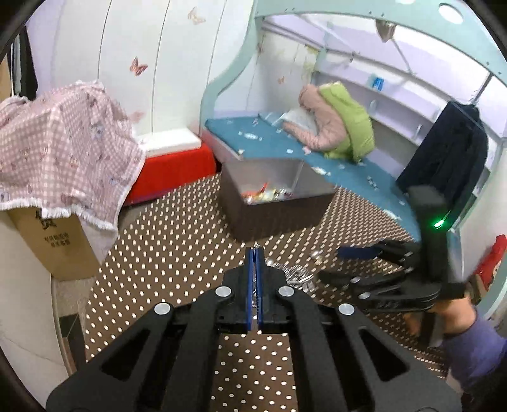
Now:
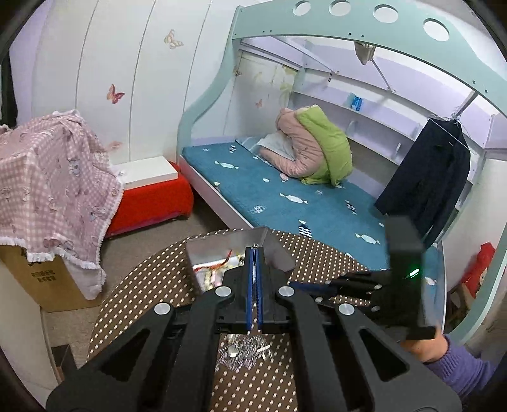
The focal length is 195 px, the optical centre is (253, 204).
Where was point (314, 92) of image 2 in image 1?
[336, 71]
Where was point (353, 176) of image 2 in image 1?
[374, 155]
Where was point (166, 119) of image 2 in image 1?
[189, 92]
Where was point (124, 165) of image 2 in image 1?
[146, 135]
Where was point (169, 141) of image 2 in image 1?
[192, 113]
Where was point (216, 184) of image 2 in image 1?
[240, 152]
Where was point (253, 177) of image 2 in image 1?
[276, 148]
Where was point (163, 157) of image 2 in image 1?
[186, 128]
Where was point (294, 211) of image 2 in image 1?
hidden
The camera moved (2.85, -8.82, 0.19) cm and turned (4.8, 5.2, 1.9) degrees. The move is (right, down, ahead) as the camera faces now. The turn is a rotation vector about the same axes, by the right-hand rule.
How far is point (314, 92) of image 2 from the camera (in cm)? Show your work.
Same point in image 1: (336, 71)
Lens distortion: too large to triangulate
Estimated depth ≈ 164.2 cm
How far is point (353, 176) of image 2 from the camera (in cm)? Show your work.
Same point in image 1: (374, 155)
Lens distortion: too large to triangulate
Estimated depth ≈ 159.6 cm
